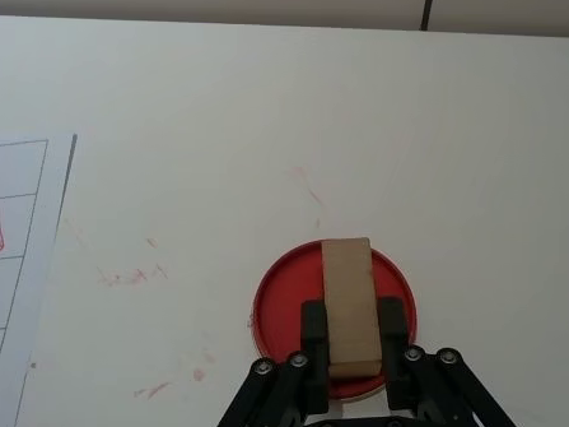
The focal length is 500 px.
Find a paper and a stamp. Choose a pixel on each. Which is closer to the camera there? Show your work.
Paper: pixel (0, 277), depth ≈ 21.6 cm
Stamp: pixel (353, 321), depth ≈ 17.3 cm
Comparison: 17.3 < 21.6
Answer: stamp
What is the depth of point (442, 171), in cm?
26.3
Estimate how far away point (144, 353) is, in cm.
20.2
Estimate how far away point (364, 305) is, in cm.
17.6
